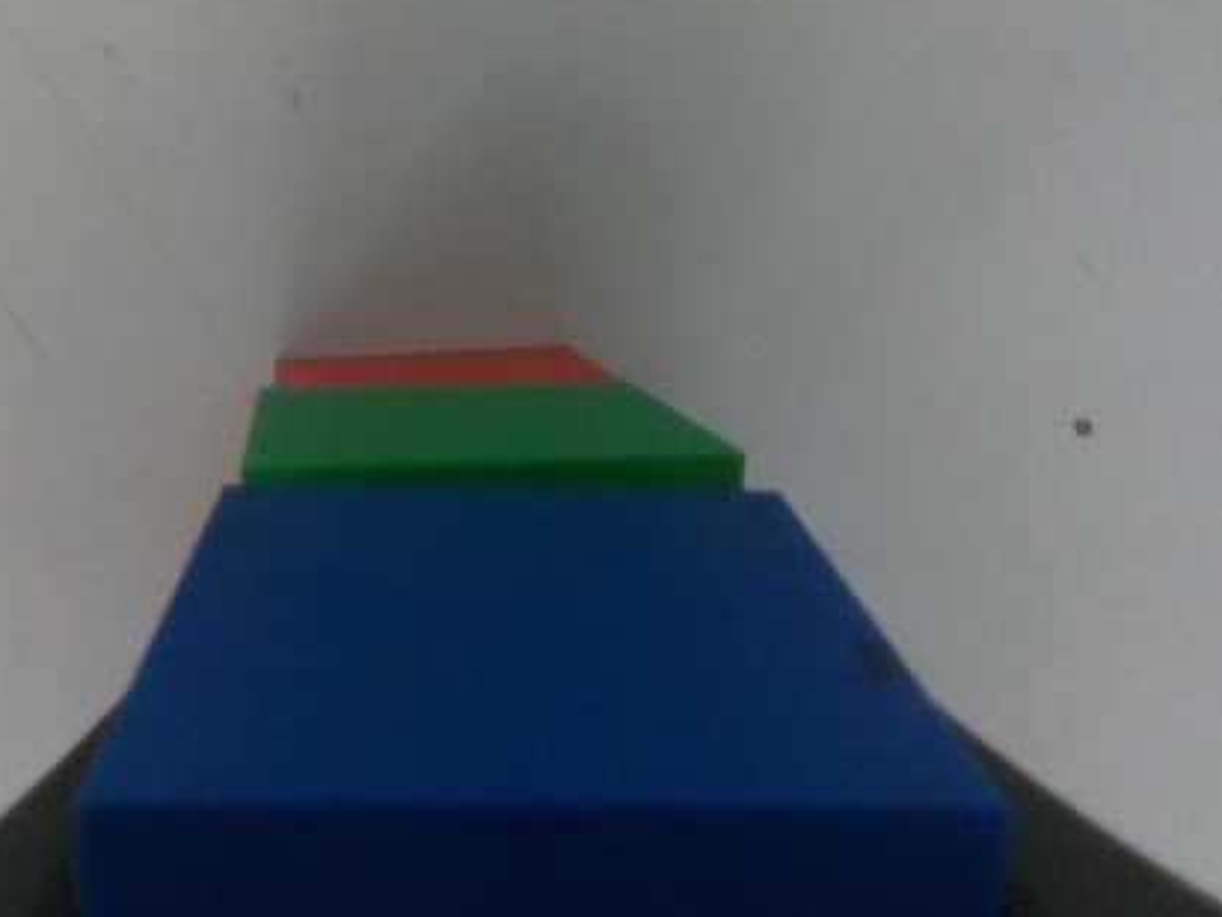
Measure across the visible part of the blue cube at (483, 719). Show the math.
Real size ~ 6.3 cm
Opposite edges: (114, 719), (941, 719)
Size in the image = 941 - 114 = 827 px
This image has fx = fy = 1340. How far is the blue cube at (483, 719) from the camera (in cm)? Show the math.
Depth = focal length * real size / size in the image = 1340 * 6.3 / 827 = 10.2 cm
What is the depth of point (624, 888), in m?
0.096
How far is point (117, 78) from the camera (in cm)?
21.9
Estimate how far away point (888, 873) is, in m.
0.095
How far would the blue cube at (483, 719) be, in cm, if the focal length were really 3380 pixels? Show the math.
Depth = focal length * real size / size in the image = 3380 * 6.3 / 827 = 25.7 cm
